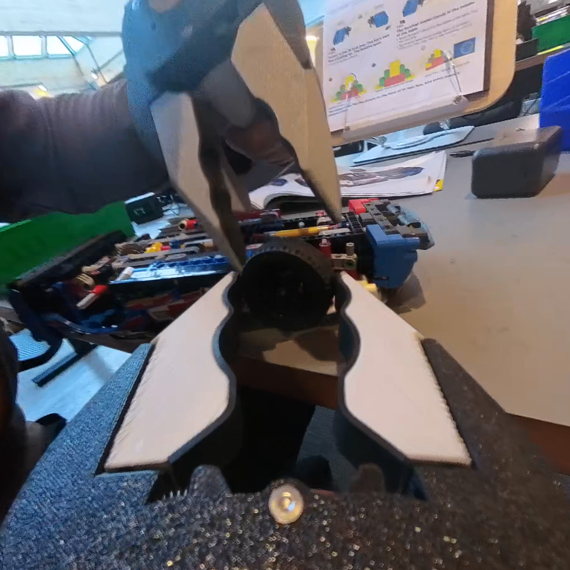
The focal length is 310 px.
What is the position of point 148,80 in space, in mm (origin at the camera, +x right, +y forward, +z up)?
(-72, 173, 107)

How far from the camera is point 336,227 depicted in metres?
0.23

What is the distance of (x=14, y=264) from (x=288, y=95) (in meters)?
0.63

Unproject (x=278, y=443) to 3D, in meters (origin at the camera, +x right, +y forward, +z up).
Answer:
(-0.005, 0.252, -0.136)

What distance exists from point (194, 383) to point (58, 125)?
1.079 ft

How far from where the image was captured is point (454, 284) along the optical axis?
0.701ft

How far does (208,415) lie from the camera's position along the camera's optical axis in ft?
0.23

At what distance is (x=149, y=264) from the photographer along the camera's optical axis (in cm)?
22.2

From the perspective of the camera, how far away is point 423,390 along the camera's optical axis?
0.248 ft

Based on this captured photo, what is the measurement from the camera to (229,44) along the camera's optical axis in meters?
0.16

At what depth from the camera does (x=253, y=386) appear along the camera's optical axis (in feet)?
0.71

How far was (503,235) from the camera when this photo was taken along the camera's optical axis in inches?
9.95

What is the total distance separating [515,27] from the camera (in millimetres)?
506

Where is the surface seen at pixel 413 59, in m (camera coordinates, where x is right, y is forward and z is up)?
(0.229, 0.579, 0.399)

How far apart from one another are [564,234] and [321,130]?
0.21 meters

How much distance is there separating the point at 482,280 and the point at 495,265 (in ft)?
0.07

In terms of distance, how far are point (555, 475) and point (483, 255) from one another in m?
0.73

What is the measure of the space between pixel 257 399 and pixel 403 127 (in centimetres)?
56.9
